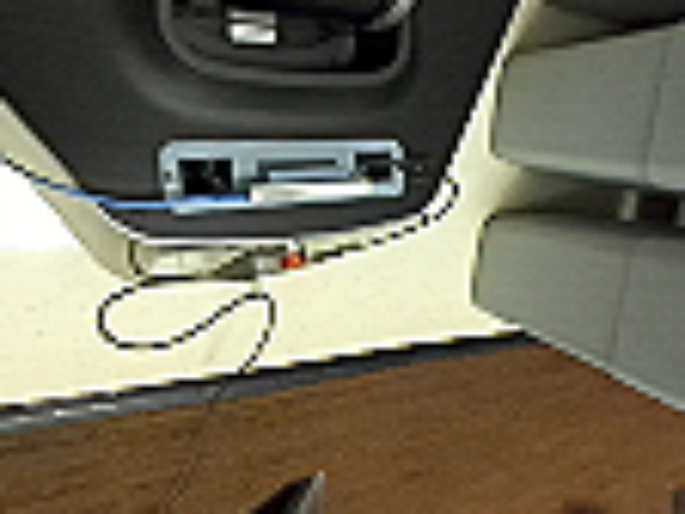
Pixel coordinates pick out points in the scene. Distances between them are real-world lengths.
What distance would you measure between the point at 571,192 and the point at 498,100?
0.977 feet

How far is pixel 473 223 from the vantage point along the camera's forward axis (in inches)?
42.08

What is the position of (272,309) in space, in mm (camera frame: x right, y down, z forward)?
(-96, 73, 783)

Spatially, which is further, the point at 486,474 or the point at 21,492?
the point at 486,474

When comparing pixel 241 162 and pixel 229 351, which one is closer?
pixel 241 162

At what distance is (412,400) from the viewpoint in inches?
43.01

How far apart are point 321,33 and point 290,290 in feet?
1.535

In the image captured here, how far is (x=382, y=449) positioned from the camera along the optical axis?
3.534 feet

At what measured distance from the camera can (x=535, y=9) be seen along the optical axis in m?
1.012

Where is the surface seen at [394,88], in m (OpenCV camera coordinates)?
(0.050, -0.158, 0.521)

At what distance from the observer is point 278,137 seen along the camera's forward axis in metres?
0.474

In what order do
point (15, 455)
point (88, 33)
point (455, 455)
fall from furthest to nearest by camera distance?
point (455, 455)
point (15, 455)
point (88, 33)

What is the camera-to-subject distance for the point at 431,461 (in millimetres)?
1148

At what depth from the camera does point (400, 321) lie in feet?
3.382

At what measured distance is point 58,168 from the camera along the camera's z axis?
416 millimetres

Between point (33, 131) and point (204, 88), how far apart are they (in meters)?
0.118

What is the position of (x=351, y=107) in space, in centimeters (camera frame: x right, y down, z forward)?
(0.9, -13.4, 49.8)

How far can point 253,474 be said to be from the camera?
953 mm

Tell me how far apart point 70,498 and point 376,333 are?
1.716 ft

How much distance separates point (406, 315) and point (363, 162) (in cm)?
56.7

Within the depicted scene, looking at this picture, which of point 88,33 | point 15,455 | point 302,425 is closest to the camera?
point 88,33

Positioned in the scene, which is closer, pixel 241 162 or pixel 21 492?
pixel 241 162

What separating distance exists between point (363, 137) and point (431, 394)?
733 millimetres
